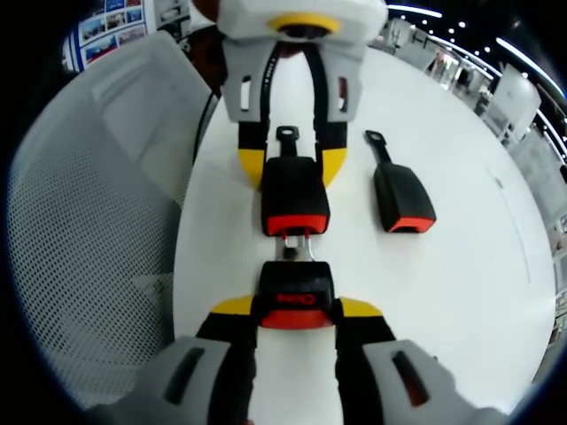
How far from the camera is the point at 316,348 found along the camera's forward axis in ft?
0.36

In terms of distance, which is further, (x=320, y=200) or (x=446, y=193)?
(x=446, y=193)

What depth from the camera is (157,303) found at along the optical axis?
0.401 ft

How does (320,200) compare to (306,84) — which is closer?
(320,200)

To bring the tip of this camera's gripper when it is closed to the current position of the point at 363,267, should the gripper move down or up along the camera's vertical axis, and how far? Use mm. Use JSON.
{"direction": "up", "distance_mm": 20}

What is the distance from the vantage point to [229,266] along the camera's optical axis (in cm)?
14.0

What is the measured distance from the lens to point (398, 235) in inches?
6.14

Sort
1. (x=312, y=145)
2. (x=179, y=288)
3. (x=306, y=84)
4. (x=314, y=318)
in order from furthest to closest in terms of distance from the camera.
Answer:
1. (x=306, y=84)
2. (x=312, y=145)
3. (x=179, y=288)
4. (x=314, y=318)

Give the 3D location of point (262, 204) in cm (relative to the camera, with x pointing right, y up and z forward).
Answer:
(-2.0, 0.9, 13.5)

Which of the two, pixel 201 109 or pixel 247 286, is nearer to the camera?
pixel 247 286

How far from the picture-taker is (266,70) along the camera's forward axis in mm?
94

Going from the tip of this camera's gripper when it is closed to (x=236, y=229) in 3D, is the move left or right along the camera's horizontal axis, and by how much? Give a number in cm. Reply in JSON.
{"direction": "left", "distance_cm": 5.0}

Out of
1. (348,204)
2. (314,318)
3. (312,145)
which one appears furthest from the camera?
(312,145)

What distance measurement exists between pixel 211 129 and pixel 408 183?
0.840ft

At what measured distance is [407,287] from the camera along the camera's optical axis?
0.431ft

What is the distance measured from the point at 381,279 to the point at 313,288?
0.07m

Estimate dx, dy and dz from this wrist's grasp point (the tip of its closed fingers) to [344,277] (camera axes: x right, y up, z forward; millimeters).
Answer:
(38, 14, 12)

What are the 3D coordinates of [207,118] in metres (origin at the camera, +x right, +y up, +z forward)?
(-0.136, 0.163, 0.257)

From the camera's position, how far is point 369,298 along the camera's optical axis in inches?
5.06

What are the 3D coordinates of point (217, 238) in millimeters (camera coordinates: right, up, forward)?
(-62, -19, 151)

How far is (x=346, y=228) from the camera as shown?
0.520 ft

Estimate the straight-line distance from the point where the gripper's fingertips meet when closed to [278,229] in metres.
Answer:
0.06

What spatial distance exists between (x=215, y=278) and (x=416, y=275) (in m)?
0.17

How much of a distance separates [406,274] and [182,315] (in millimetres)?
192

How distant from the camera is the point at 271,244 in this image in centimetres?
15.0

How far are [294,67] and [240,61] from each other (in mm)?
438

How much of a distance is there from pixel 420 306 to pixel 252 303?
14.2 cm
